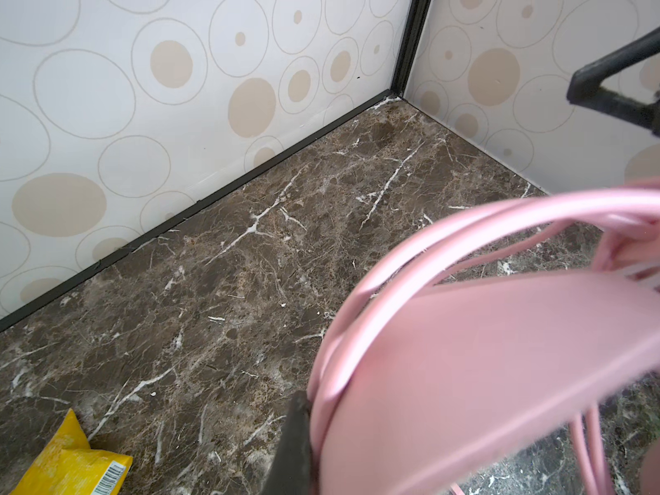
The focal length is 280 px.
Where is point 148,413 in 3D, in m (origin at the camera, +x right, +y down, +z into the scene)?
(-0.241, 0.206, 0.354)

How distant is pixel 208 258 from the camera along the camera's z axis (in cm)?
46.7

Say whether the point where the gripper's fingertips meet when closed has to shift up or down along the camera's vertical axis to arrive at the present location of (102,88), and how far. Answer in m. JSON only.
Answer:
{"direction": "up", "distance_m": 0.241}

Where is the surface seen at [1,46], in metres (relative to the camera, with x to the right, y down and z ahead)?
(-0.329, -0.188, 0.260)

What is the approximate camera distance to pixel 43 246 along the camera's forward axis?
1.311ft

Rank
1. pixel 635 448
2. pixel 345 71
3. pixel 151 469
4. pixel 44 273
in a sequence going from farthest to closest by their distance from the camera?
pixel 345 71, pixel 44 273, pixel 635 448, pixel 151 469

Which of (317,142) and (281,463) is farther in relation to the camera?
(317,142)

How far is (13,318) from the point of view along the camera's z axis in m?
0.412

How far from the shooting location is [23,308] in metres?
0.422

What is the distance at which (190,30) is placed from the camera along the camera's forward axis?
0.366m

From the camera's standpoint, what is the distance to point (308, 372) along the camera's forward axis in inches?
15.43

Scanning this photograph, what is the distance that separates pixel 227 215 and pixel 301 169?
0.176 metres

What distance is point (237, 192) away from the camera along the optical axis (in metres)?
0.538

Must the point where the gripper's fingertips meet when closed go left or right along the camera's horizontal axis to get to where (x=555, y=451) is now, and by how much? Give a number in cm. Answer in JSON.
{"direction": "right", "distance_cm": 29.4}

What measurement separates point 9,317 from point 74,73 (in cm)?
37.7

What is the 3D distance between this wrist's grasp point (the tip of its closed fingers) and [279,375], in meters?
0.324

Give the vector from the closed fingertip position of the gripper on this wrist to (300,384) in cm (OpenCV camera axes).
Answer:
(-3.7, 12.7, 29.1)

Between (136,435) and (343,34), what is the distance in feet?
2.323

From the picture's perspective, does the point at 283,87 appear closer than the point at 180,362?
No

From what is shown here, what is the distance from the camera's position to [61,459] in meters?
0.285

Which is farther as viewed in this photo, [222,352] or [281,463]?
[222,352]

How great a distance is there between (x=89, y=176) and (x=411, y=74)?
738 mm

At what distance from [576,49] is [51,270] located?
3.093 ft

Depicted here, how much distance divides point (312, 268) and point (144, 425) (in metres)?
0.304

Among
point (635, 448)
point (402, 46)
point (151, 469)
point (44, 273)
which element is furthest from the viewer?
point (402, 46)

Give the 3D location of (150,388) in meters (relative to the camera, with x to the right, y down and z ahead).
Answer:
(-0.247, 0.181, 0.368)

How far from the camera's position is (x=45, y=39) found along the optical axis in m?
0.278
